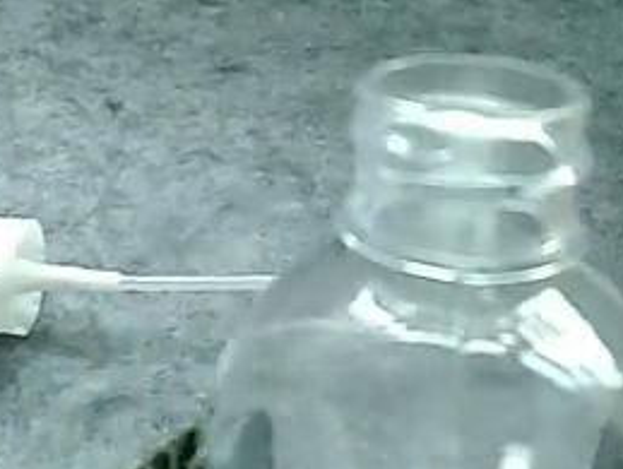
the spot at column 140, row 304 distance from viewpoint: 9 in.
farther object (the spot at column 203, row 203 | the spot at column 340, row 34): The spot at column 340, row 34.
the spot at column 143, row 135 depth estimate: 10 in.
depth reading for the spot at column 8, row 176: 10 in.
